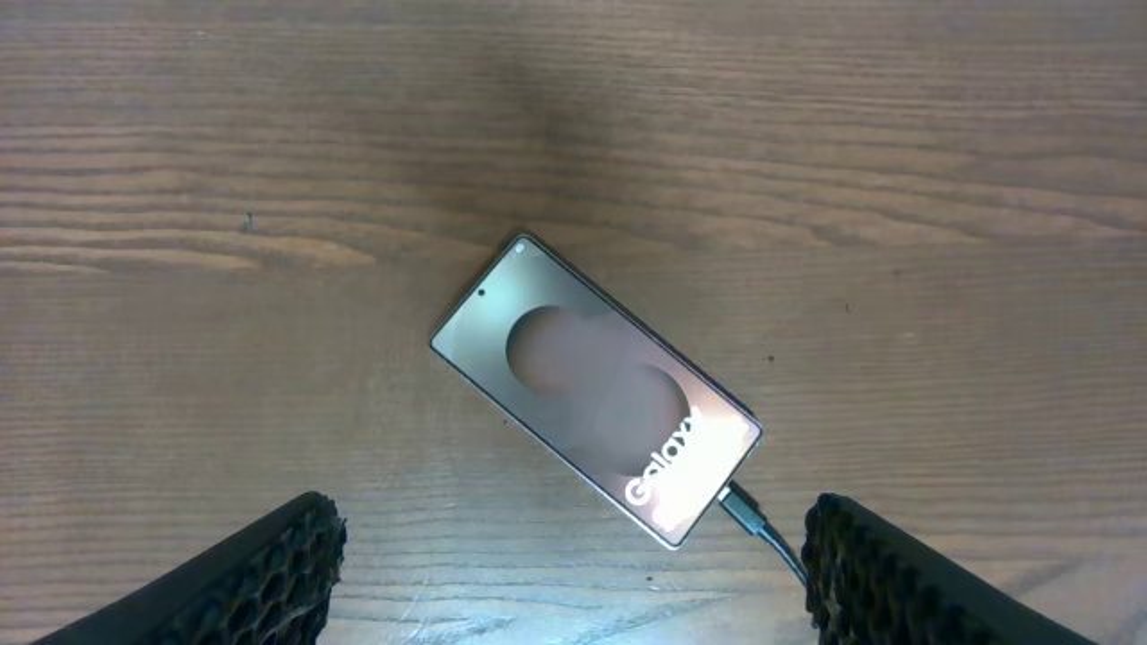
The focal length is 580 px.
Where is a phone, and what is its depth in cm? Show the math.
Location: (560, 355)
Endpoints: (473, 287), (721, 489)
Size in the image = √((721 - 473)² + (489 - 287)²) = 320 px
True size ≈ 16.0 cm
Depth = focal length × true size / size in the image = 580 × 16.0 / 320 = 29.0 cm
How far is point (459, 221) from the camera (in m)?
0.311
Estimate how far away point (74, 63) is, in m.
0.308
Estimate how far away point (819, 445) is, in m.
0.307
